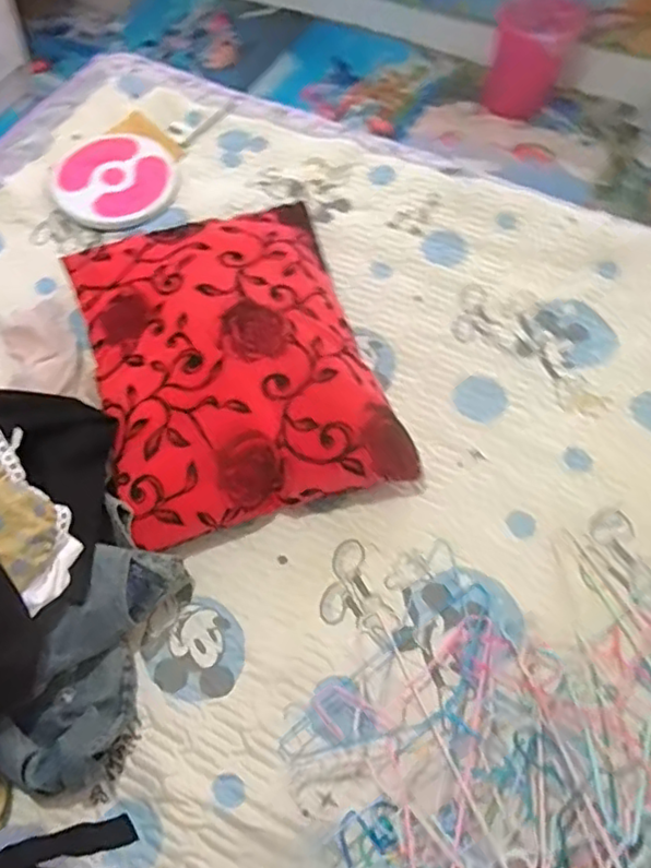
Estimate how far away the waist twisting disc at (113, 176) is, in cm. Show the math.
Edge pixels: (50, 182), (176, 182)
Physical span ≈ 26.8 cm
Span in pixels = 176 − 50 = 126 px
Focal length ≈ 680 px
Depth = focal length × physical span / span in pixels = 680 × 26.8 / 126 = 144.6 cm
